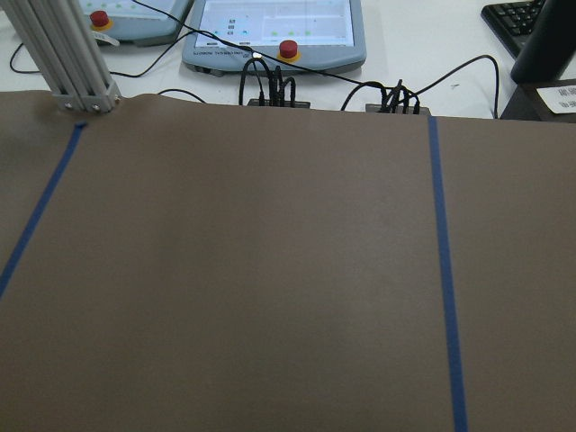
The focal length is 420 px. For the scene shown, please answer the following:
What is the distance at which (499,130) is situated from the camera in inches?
18.32

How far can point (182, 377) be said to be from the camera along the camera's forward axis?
32.9 cm

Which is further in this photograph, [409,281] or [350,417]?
[409,281]

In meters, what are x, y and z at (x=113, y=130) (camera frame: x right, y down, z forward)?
(-0.200, -0.097, 0.475)

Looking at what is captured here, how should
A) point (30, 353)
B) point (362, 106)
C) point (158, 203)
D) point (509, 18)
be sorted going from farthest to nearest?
point (509, 18) → point (362, 106) → point (158, 203) → point (30, 353)

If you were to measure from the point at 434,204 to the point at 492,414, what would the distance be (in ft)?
0.624

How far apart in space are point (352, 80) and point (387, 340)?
441 millimetres

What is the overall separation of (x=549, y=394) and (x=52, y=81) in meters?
0.558

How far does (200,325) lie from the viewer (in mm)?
351

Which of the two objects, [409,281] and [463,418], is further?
[409,281]

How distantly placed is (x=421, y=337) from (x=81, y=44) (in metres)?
0.425

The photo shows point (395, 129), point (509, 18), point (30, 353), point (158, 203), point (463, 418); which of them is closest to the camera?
point (463, 418)

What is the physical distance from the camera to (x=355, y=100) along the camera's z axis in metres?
0.638

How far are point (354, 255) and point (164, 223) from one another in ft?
0.611

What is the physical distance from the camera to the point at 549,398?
0.315 m

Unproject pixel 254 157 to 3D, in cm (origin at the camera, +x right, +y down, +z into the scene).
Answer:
(-3.8, -6.2, 45.1)

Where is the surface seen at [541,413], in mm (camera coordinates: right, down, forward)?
(189, 149, 310)

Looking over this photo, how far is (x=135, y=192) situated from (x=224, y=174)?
0.093 m

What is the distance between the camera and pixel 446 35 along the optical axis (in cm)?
73.5

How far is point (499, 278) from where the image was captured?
370mm

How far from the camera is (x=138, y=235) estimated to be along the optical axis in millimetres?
401

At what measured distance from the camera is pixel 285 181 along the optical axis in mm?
434

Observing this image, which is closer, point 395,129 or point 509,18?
point 395,129
